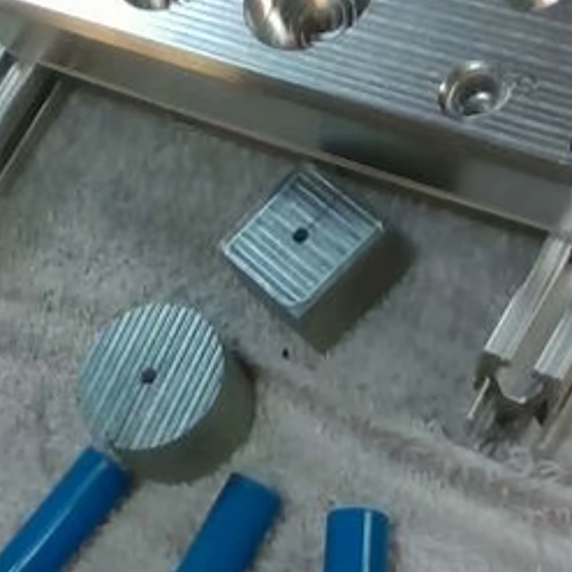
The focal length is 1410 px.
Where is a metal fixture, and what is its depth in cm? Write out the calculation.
Pixel: (318, 258)
Edges: (262, 203), (369, 306)
Size in pixels = √((369 − 262)² + (306 − 203)²) = 149 px
Physical size ≈ 4.6 cm
Distance = focal length × physical size / size in pixels = 1410 × 4.6 / 149 = 43.5 cm
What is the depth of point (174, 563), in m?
0.433
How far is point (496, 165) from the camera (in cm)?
38.6
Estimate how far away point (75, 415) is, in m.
0.468
